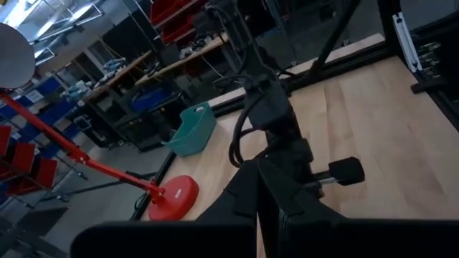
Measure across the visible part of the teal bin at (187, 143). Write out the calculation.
Actual size ≈ 20.0 cm
Edges: (177, 153), (209, 105)
Size in pixels = √((209 − 177)² + (153 − 105)²) = 58 px
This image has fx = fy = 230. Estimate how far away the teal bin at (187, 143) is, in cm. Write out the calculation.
Distance from the camera = focal length × actual size / size in pixels = 230 × 20.0 / 58 = 79.3 cm
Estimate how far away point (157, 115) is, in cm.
282.7
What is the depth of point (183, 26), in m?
3.613
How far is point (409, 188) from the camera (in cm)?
35.2
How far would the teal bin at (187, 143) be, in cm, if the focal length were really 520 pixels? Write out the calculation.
Distance from the camera = focal length × actual size / size in pixels = 520 × 20.0 / 58 = 179.3 cm
